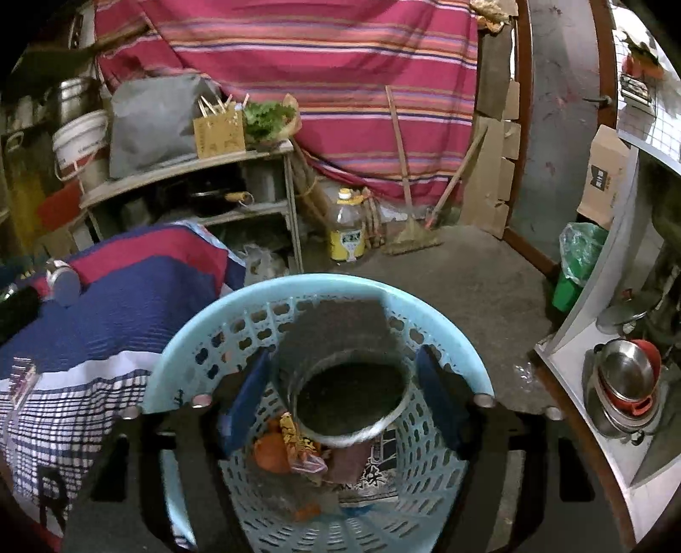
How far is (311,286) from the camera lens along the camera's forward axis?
0.817ft

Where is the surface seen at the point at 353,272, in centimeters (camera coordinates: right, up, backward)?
(4.8, 3.1, -111.3)

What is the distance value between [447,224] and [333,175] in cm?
74.9

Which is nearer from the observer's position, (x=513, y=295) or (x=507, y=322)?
(x=507, y=322)

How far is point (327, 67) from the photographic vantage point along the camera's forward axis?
843 mm

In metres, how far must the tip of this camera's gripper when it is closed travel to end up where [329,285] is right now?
0.13

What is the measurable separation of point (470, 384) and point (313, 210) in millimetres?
1005

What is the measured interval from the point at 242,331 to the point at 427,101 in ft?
4.37

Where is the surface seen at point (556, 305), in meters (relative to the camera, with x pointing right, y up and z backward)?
(0.767, -0.094, -0.701)

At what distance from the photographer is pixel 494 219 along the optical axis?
53.20 inches

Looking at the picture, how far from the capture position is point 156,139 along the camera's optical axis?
59.4 centimetres

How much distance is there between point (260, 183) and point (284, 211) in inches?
4.84

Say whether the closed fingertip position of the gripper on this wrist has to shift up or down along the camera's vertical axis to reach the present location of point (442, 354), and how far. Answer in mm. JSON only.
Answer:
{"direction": "down", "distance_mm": 28}

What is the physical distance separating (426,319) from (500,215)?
56.65 inches

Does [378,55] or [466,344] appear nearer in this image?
[466,344]

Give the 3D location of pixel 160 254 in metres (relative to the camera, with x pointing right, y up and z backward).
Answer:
(-0.257, 0.035, -0.308)

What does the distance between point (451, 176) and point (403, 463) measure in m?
1.42

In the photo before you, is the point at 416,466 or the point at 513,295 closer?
the point at 416,466

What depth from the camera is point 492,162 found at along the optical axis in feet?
3.98

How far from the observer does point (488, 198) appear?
1320 millimetres

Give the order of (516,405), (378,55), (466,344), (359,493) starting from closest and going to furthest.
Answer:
1. (466,344)
2. (359,493)
3. (516,405)
4. (378,55)

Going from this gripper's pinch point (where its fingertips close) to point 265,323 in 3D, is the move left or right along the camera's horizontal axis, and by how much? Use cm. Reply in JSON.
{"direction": "left", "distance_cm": 7.7}

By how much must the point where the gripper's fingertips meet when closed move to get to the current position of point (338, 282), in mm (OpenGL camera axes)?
(-4, 34, -119)

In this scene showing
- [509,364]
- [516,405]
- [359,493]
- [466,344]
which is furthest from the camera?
[509,364]

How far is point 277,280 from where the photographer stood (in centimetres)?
24.2

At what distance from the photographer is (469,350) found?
18.0 centimetres

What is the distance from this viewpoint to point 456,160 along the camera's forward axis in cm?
124.6
